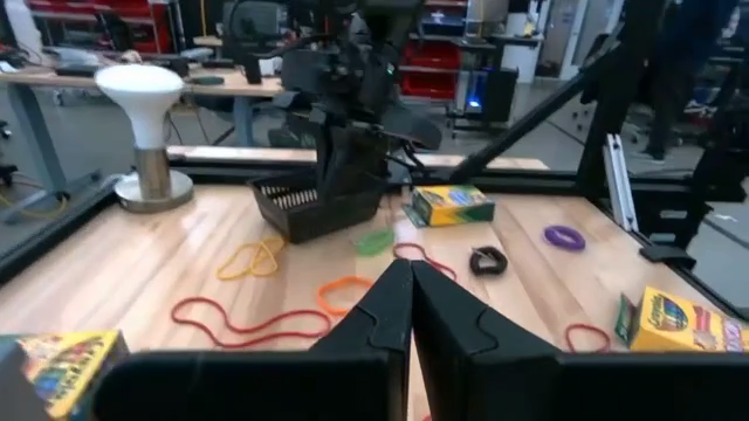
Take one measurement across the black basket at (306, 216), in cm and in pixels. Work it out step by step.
Physical size ≈ 15.8 cm
Edge pixels: (263, 214), (382, 192)
Size in pixels = √((382 - 263)² + (214 - 192)²) = 121 px
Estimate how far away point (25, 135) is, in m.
2.08
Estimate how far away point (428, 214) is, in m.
0.52
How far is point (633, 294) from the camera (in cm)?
40.5
